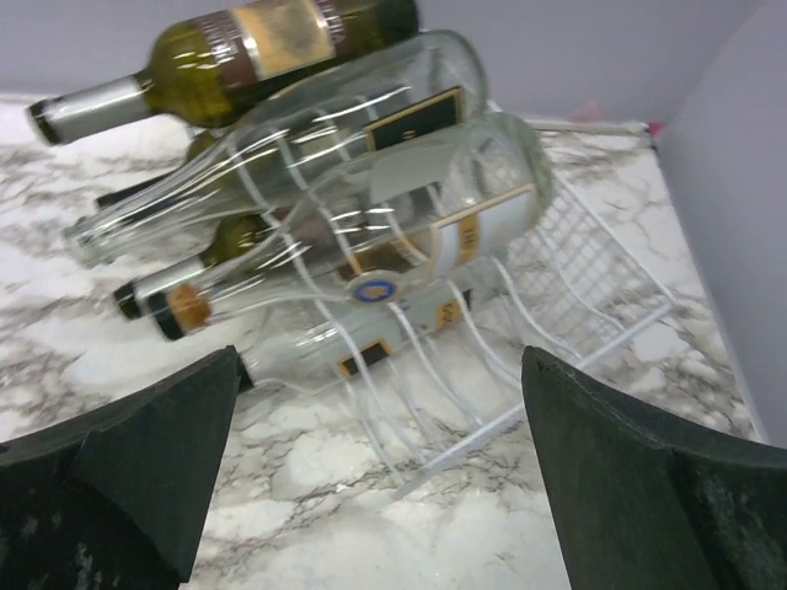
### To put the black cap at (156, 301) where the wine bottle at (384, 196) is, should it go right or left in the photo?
right

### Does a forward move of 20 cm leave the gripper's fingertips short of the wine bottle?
No

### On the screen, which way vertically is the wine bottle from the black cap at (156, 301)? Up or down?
up

